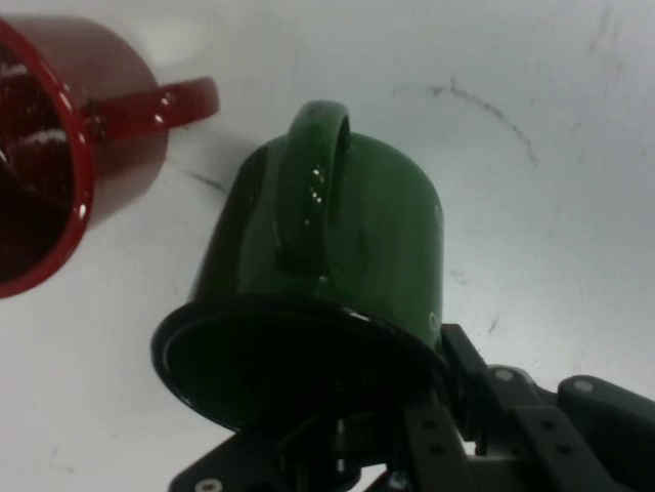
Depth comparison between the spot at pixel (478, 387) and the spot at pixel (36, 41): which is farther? spot at pixel (36, 41)
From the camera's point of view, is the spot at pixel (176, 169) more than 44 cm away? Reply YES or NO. NO
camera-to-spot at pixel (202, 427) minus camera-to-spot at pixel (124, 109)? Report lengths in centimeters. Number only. 12.1
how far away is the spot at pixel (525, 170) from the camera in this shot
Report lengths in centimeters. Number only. 26.6
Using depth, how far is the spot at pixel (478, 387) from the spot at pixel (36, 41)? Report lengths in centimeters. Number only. 16.5
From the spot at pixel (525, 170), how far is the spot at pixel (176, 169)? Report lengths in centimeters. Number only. 15.4
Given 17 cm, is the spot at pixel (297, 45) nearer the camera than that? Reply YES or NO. NO
